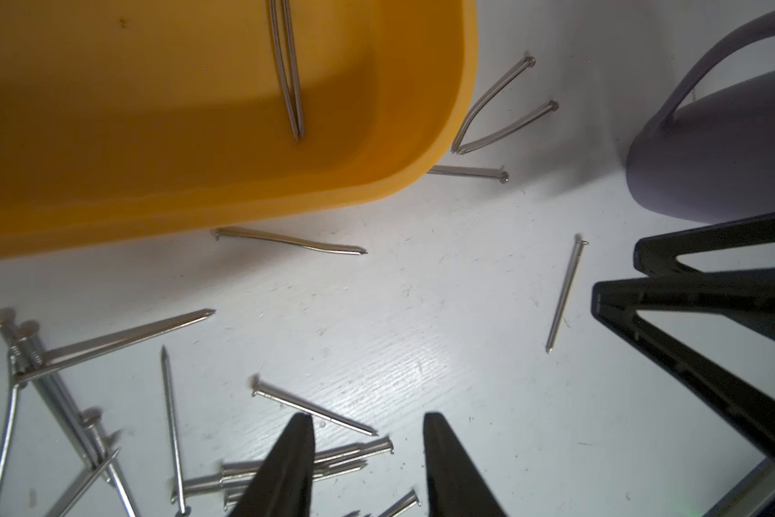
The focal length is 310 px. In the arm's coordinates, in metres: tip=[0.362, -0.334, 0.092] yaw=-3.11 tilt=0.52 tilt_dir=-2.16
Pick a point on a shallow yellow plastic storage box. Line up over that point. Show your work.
Shallow yellow plastic storage box: pixel (112, 127)
Where the gripper would land: (328, 342)
Offset right in the image ≈ -0.091 m
Offset up in the image ≈ 0.096 m
Image right, in the arm's axes = (cos(yaw), sin(yaw)) = (cos(-3.11), sin(-3.11)) = (-1.000, -0.032)
Image up, in the arm's axes = (-sin(yaw), cos(yaw)) = (0.032, -1.000)
Move = offset right × image right + offset up × image up = -0.091 × (-1.000, -0.032) + 0.096 × (0.032, -1.000) = (0.094, -0.093) m
Target = tip + move = (0.362, -0.334) + (0.094, -0.093) = (0.456, -0.427) m
Length of the move = √(0.094² + (-0.093)²) = 0.132 m
Lined up before the move (within 0.02 m)? 0.132 ≥ 0.02, so no
